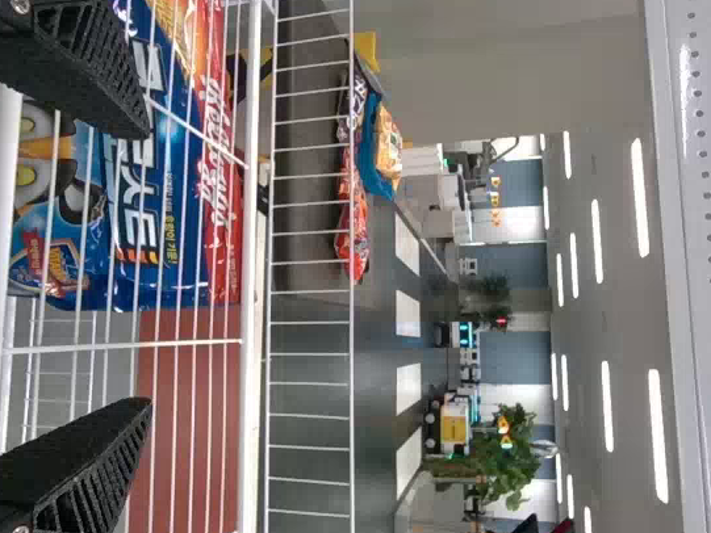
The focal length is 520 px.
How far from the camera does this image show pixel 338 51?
1394 mm

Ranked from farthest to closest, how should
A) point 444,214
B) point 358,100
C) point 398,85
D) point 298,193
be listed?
1. point 444,214
2. point 398,85
3. point 358,100
4. point 298,193

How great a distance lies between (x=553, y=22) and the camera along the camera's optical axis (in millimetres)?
1491

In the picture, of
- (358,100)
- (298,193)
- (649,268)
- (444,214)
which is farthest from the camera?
(444,214)

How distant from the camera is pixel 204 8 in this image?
1.438ft

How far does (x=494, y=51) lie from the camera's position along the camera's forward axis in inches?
63.72

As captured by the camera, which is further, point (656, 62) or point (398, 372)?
point (398, 372)

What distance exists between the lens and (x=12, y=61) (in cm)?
11.4

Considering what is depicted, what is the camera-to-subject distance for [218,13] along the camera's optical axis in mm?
456

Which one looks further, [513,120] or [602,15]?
[513,120]

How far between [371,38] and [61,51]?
1634 millimetres

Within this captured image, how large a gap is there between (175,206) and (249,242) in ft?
0.242

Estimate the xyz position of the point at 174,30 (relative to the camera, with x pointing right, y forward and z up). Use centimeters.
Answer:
(-14.5, 41.0, 18.9)

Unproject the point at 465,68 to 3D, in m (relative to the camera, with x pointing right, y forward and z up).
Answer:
(0.363, 1.696, 0.652)

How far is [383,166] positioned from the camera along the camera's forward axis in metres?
1.448

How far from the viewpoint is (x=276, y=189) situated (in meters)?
1.032

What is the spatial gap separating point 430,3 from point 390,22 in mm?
132

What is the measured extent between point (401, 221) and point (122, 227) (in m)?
6.015

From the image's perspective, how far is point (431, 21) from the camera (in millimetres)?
1582

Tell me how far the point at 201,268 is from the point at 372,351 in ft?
14.813

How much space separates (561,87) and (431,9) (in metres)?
0.547

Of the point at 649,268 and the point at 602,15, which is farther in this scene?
the point at 649,268

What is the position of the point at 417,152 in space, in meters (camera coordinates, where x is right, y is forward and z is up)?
(0.293, 2.462, 0.542)
